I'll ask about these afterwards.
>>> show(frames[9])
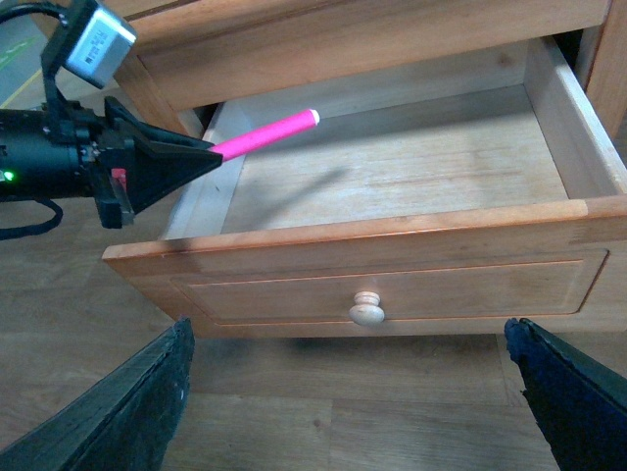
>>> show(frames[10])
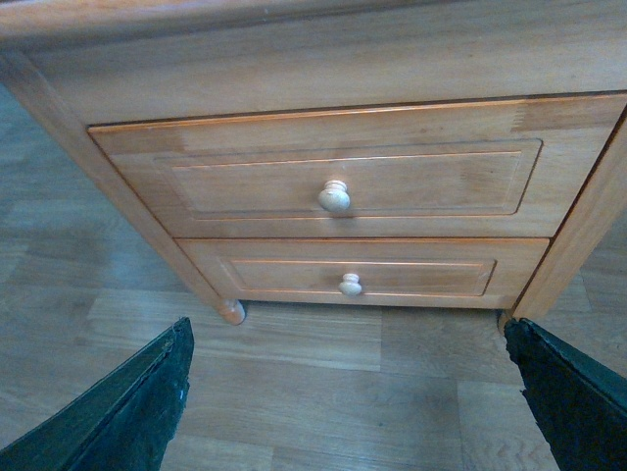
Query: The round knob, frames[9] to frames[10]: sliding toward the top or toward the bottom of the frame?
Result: toward the top
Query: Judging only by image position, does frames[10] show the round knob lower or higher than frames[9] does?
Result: higher
